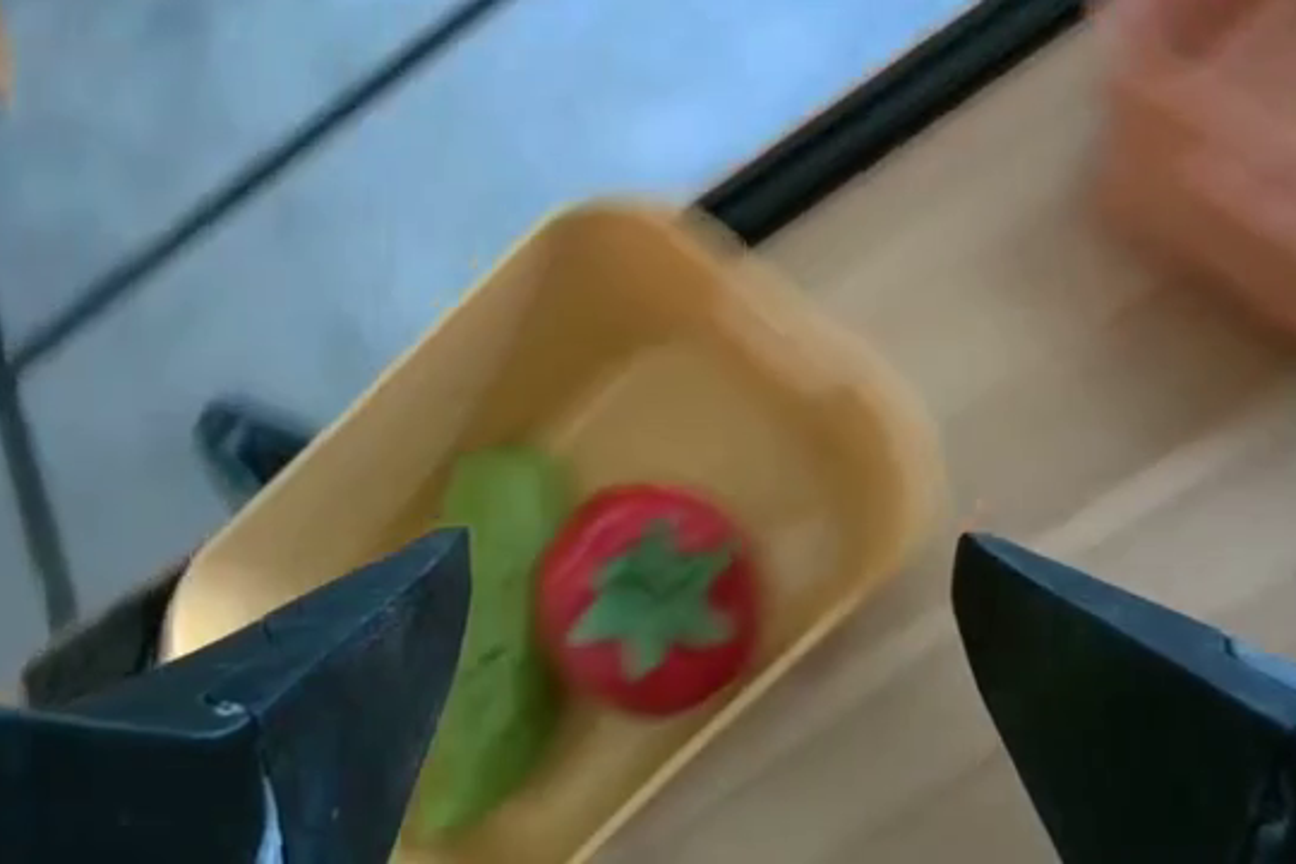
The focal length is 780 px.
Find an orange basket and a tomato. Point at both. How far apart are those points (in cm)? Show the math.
Orange basket: pixel (1251, 133), depth ≈ 18.9 cm
Tomato: pixel (649, 584), depth ≈ 22.0 cm
Difference across the image ≈ 18.8 cm
Depth difference = 22.0 - 18.9 = 3.1 cm
Straight-line distance = √(difference across the image² + depth difference²) = √(18.8² + 3.1²) = 19.1 cm
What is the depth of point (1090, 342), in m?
0.26
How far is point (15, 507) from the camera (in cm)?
155.7
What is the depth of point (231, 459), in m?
0.30
